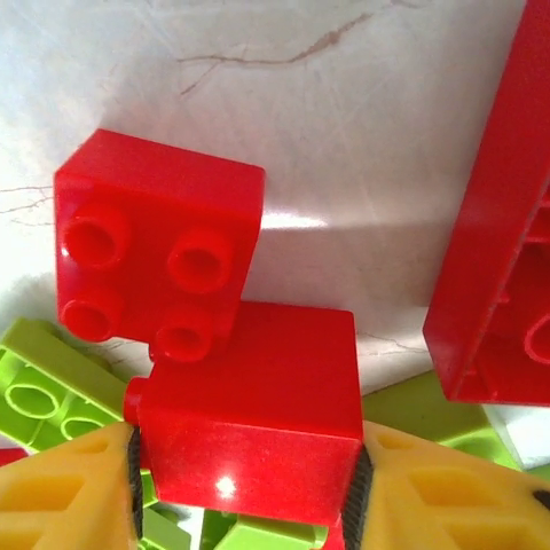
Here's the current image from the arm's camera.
How far would the fingers have to move in a straight line to touch the red lego? Use a full sentence.

Measured at the fingertips, my distance to the red lego is 0.018 m.

